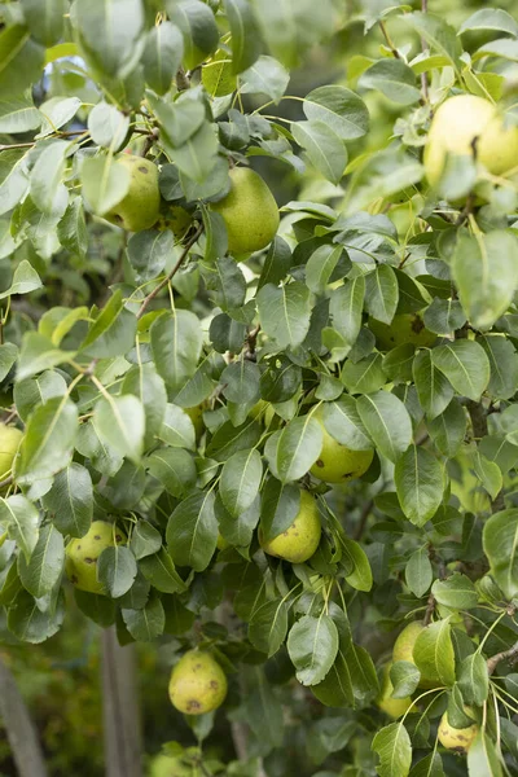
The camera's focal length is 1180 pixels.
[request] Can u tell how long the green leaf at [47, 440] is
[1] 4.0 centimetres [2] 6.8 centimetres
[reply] 2
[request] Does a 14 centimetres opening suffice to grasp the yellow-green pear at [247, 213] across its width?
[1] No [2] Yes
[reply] 2
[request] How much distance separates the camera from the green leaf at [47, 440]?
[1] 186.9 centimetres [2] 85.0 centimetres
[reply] 2
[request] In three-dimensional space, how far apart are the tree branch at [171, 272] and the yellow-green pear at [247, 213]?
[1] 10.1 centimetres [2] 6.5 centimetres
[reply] 1
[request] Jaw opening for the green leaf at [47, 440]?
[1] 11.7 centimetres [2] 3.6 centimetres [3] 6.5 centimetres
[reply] 2
